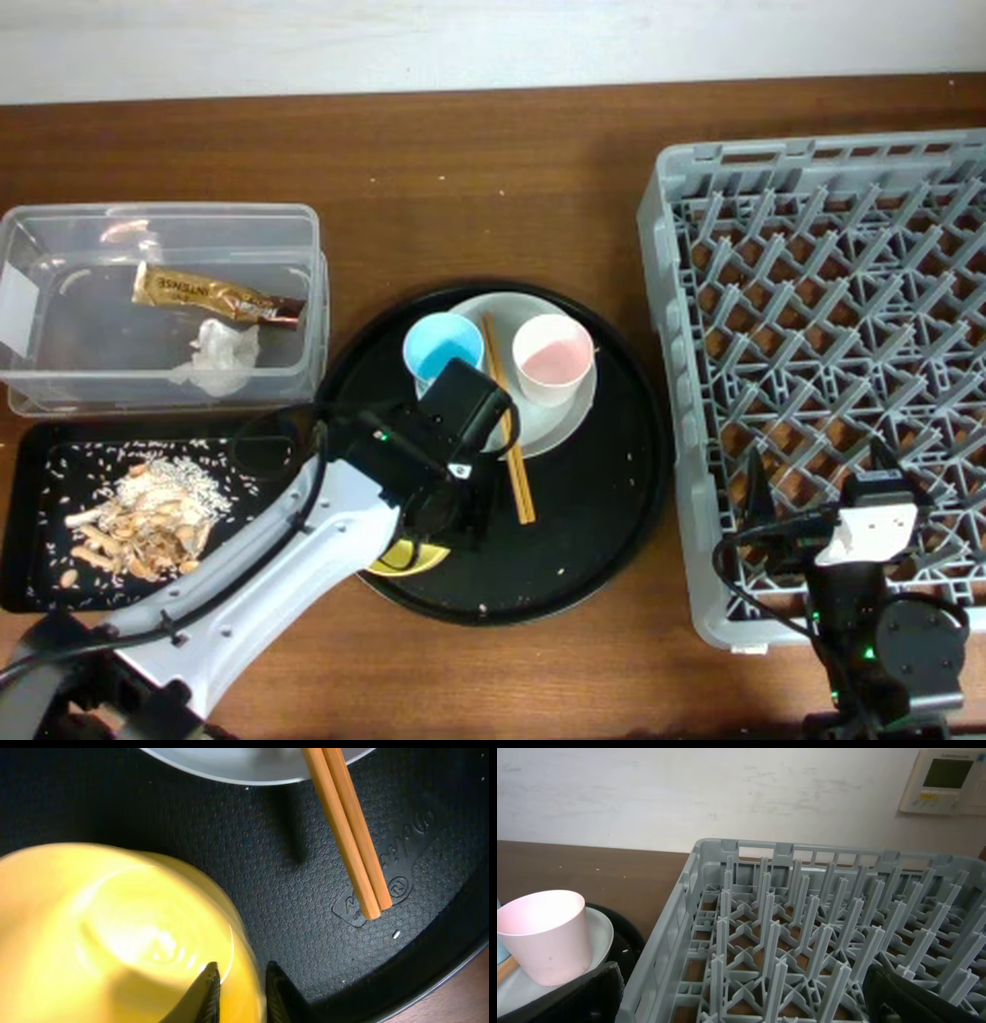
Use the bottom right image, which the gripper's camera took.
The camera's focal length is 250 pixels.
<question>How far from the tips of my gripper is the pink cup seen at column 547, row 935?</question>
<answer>22.9 centimetres.</answer>
